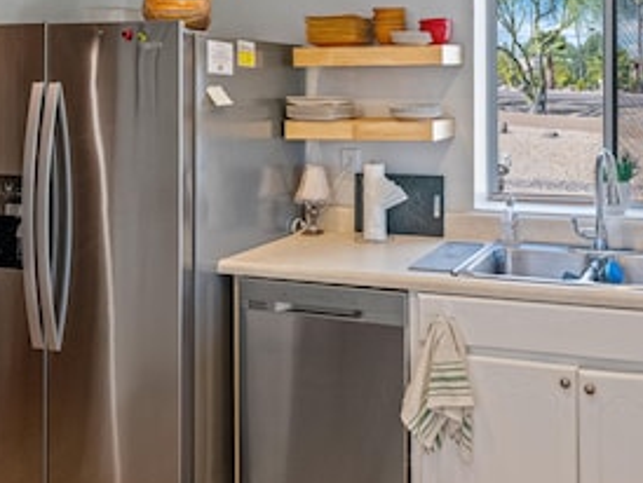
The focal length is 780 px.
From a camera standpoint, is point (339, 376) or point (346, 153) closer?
point (339, 376)

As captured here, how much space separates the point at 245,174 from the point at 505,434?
127cm

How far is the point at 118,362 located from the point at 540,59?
182 centimetres

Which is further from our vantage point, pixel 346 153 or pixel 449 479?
pixel 346 153

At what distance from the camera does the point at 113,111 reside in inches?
104

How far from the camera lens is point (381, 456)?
2620mm

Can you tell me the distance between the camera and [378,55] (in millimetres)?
2851

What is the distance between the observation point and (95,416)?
9.37ft

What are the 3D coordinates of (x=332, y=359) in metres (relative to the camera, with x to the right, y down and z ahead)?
(0.05, 0.37, 2.65)

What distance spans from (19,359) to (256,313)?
32.4 inches

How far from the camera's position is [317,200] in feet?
10.3

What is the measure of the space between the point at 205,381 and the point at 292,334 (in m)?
0.32

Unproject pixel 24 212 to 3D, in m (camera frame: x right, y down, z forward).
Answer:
(-0.95, -0.12, 2.82)

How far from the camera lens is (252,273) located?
273 centimetres

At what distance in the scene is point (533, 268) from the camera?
2.76 meters

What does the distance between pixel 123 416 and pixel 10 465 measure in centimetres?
51

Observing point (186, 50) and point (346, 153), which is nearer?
point (186, 50)

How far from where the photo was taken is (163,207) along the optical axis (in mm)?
2619

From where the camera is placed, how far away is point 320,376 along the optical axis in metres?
2.68

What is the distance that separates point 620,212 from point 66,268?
1.88 meters

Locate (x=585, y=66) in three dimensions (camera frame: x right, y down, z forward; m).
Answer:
(1.00, -0.66, 2.81)
